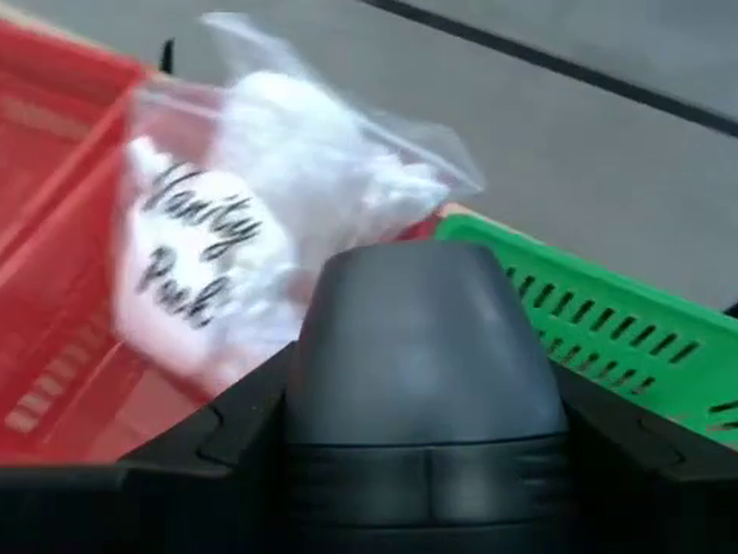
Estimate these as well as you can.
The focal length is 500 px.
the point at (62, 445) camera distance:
18.0 centimetres
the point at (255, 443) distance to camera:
6.6 centimetres
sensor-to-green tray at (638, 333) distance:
17.1 centimetres
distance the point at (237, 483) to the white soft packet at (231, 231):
9.7 centimetres
